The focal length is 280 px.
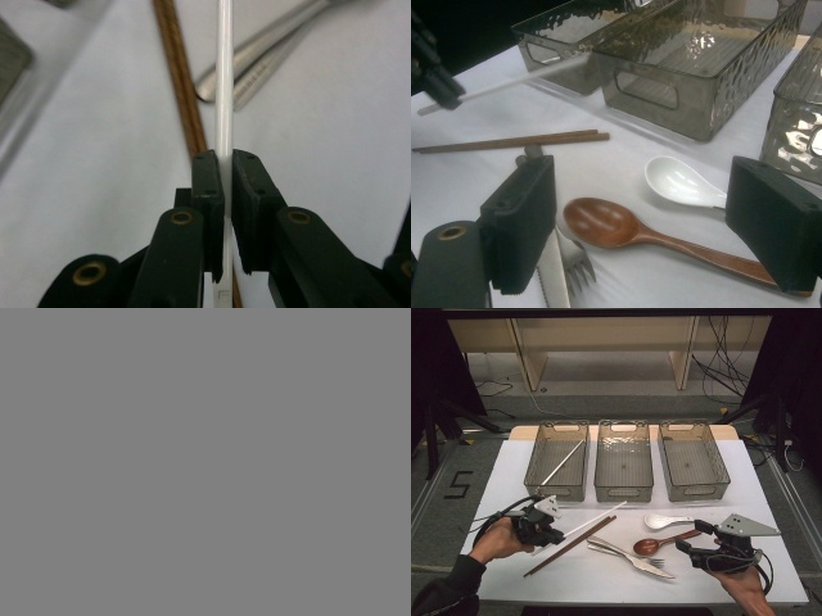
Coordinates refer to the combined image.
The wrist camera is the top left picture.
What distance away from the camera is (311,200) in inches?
6.95

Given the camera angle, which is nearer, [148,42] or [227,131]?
[227,131]

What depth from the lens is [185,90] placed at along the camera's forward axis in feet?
0.602

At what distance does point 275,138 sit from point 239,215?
0.109 m

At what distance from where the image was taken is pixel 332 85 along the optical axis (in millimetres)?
191

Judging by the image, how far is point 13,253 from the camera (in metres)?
0.161

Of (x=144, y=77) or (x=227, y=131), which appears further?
(x=144, y=77)

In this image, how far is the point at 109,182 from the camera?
171 mm

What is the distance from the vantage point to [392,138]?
187 millimetres

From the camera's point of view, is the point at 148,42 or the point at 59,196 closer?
the point at 59,196

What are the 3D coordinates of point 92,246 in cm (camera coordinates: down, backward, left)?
(5.5, -16.4, 6.8)

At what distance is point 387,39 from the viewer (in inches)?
7.86

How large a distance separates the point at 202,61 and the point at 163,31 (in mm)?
34

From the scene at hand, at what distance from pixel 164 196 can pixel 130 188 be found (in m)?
0.022

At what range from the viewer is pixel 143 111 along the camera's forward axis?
18.1cm

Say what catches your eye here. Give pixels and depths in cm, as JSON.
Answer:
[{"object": "brown chopstick", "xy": [181, 77], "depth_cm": 18.5}, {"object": "white chopstick", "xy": [224, 77], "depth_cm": 8.8}]

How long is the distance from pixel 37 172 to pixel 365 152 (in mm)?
210

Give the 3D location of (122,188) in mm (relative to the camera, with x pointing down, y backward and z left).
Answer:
(21, -171, 51)
